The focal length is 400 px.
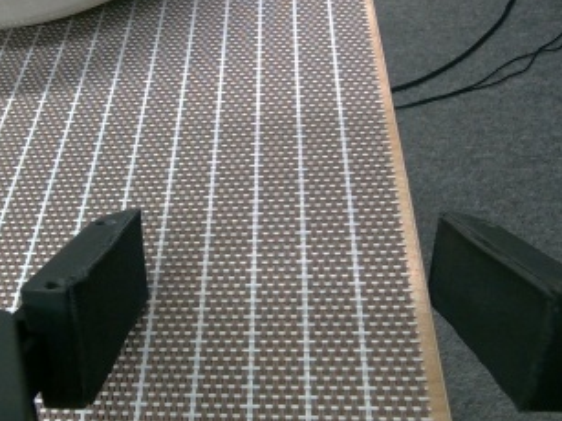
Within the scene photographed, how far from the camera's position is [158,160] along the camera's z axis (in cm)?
12.0

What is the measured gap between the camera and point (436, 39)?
1060 mm

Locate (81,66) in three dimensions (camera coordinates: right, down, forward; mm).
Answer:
(-74, -53, 142)

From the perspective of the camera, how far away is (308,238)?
0.345 feet

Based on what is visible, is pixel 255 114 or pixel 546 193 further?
pixel 546 193

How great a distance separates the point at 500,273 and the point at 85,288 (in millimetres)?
72

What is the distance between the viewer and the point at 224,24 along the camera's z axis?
14.6cm

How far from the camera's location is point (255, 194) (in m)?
0.11

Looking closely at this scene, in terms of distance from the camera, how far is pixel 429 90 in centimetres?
98.3

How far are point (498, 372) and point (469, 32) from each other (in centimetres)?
119.3

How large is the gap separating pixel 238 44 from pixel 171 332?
100mm

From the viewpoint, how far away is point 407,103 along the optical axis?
38.10 inches

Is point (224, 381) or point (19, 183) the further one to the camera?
point (19, 183)

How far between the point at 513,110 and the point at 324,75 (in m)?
0.97

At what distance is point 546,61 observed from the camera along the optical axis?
39.37 inches

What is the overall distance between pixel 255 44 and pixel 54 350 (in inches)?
4.58

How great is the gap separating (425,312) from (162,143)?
0.09m

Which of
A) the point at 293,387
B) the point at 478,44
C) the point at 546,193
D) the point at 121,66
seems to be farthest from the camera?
the point at 478,44

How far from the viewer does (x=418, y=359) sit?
0.297 feet

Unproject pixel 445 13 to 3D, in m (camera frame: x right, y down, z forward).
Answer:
(0.445, -0.534, 1.103)

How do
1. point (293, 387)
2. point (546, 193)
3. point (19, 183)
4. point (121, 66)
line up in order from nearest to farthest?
point (293, 387), point (19, 183), point (121, 66), point (546, 193)

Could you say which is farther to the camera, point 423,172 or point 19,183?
point 423,172

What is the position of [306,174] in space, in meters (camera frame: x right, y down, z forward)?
(0.007, -0.010, 0.114)
